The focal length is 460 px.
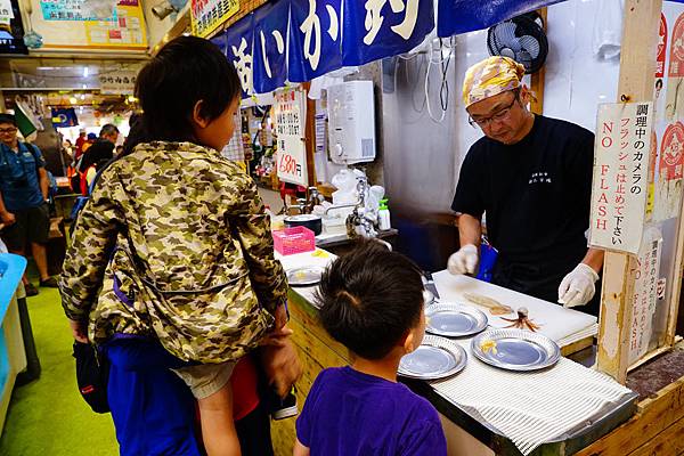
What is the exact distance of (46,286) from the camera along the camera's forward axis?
6.56 meters

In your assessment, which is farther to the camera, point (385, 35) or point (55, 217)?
point (55, 217)

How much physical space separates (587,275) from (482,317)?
45 cm

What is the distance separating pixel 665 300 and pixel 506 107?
113cm

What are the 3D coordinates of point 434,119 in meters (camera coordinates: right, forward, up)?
(0.85, 4.24, 0.99)

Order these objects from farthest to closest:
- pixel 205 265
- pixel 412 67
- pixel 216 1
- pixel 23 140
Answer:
1. pixel 23 140
2. pixel 216 1
3. pixel 412 67
4. pixel 205 265

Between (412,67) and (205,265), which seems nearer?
(205,265)

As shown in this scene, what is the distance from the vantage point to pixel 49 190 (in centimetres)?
785

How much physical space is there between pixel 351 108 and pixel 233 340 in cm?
331

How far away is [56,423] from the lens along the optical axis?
3.38 meters

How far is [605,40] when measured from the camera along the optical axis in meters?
3.00

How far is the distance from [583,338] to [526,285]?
724mm

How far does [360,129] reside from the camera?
4281 millimetres

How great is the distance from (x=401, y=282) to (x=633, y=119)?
761mm

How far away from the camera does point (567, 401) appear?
1351mm

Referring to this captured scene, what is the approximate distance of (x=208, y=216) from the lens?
1263mm

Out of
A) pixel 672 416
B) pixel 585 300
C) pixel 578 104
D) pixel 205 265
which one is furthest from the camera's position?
pixel 578 104

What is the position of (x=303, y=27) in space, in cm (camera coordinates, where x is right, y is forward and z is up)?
(-28, 345, 149)

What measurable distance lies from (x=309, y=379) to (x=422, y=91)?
9.14 feet

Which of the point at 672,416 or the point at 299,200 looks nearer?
the point at 672,416

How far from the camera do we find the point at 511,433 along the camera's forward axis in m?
1.21

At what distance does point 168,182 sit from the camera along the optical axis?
1246 mm

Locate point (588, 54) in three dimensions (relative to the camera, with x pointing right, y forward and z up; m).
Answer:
(1.64, 3.09, 1.16)
